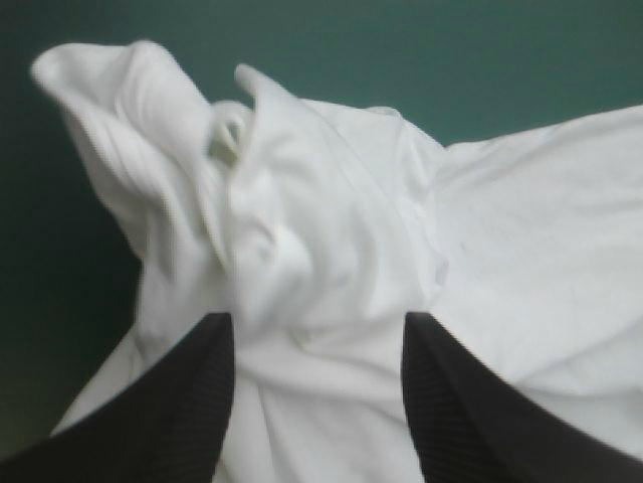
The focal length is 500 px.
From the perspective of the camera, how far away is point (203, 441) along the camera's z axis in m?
0.093

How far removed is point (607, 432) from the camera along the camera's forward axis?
0.267 m

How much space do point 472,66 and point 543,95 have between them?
4.5 cm

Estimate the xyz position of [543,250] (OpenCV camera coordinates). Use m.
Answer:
(0.121, 0.018, 0.269)

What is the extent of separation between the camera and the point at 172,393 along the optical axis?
8.1cm

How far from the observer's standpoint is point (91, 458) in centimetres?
6.3

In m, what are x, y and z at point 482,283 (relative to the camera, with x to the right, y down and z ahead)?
(0.086, 0.034, 0.258)

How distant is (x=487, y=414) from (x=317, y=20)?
0.742 ft

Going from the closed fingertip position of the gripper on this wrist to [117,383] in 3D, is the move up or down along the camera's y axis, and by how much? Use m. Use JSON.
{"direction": "down", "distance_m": 0.040}

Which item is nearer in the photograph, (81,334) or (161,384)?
(161,384)

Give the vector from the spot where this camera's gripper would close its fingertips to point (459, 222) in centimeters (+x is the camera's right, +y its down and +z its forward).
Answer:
(7.3, -2.8, 14.0)

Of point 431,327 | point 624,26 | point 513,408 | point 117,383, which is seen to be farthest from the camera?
point 624,26

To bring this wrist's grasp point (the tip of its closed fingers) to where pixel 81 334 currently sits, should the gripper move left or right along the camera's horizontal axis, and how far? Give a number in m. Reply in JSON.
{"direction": "left", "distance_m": 0.106}

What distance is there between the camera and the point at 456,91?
27.3cm

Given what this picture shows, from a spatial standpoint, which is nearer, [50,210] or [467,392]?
[467,392]

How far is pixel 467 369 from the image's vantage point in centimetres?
8.9

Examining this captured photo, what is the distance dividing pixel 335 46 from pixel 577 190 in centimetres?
15.3

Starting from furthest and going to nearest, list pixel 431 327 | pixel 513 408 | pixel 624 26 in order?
1. pixel 624 26
2. pixel 431 327
3. pixel 513 408

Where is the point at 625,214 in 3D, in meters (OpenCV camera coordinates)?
(0.171, -0.001, 0.278)

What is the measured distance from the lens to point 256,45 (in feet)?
0.814

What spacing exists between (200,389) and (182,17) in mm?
202

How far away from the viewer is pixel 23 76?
0.225 meters

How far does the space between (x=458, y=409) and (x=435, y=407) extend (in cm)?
1.3

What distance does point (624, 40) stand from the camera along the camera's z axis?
0.300 metres

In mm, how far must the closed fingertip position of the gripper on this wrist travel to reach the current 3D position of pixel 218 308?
76

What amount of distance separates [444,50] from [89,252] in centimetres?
20.8
